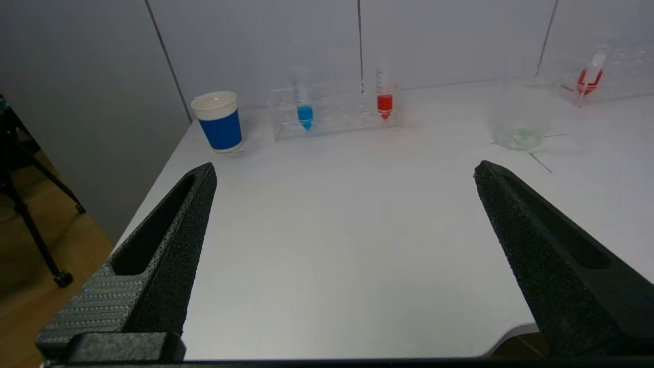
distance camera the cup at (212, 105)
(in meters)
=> Around 0.568 meters.
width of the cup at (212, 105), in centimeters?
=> Close to 6.6 centimeters.
